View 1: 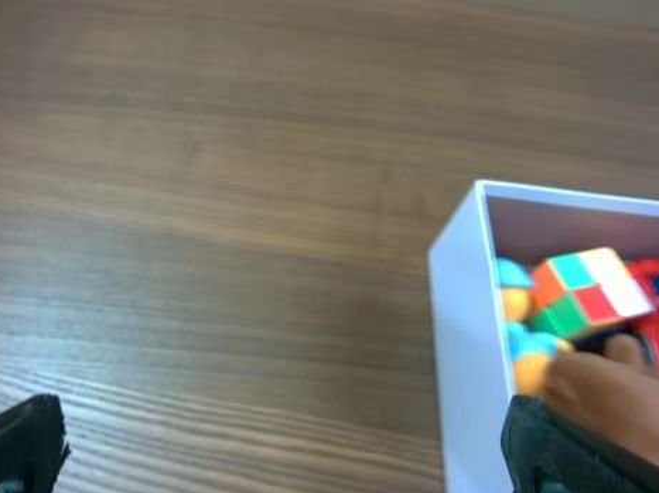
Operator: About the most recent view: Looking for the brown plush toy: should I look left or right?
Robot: right
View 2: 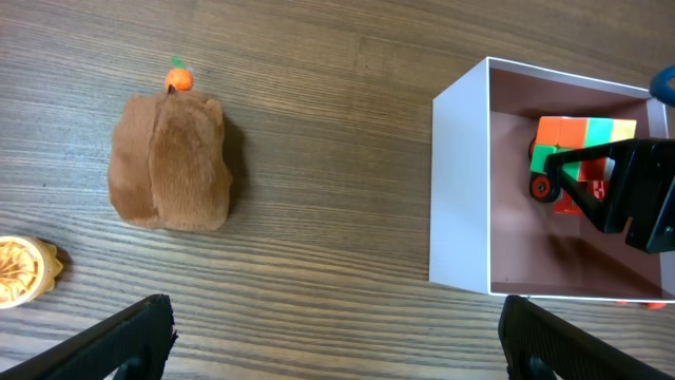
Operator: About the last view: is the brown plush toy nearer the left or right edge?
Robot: left
